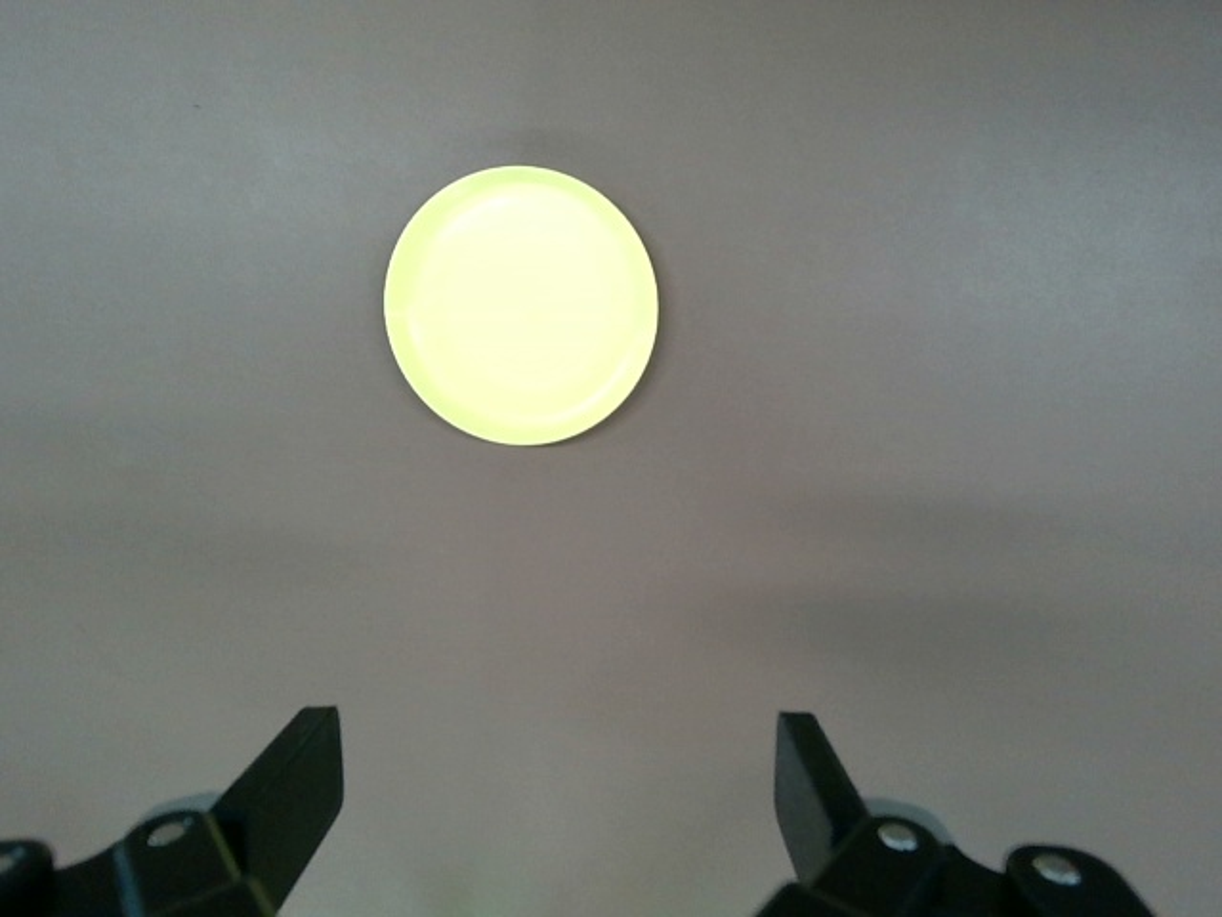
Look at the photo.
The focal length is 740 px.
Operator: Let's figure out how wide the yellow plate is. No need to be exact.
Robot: 185 mm
